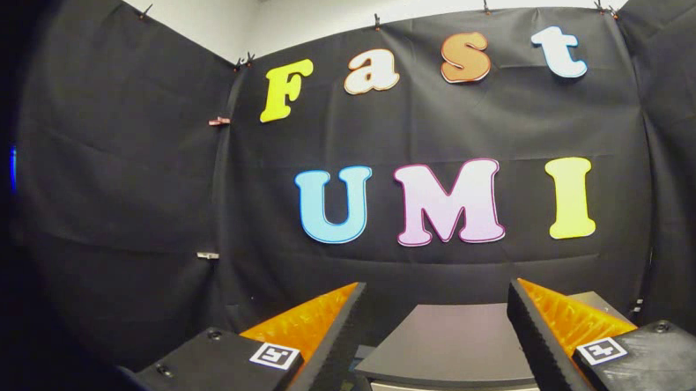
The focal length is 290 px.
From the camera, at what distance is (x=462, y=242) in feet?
2.843

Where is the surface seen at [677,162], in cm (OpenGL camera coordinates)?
(97.2, 8.2, -43.3)

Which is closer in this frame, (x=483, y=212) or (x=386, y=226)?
(x=483, y=212)

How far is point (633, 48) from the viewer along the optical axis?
1.756ft

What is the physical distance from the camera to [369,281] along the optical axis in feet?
3.252

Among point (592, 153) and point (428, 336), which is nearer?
point (428, 336)

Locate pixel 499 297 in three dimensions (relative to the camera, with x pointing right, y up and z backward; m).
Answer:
(0.452, -0.393, -0.785)

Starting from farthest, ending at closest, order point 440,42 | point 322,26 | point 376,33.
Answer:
point 322,26, point 376,33, point 440,42

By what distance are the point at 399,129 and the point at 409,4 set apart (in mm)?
948

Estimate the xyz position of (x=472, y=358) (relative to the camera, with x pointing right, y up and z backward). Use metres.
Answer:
(0.148, -0.272, -0.320)

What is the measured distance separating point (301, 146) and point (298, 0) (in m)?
1.451

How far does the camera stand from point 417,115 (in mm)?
980

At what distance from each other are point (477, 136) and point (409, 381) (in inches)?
33.58

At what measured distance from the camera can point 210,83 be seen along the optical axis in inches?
50.31

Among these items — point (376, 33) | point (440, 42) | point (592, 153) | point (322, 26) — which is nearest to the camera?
point (592, 153)

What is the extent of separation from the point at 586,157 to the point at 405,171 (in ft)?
2.061

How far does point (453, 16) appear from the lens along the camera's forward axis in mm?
957

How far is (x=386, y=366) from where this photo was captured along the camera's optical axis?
0.343 meters

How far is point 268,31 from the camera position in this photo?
5.494ft

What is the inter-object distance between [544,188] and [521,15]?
859 mm

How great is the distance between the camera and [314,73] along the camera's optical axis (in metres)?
1.210

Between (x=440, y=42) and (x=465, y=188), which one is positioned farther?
(x=440, y=42)

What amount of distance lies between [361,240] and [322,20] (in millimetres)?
1479
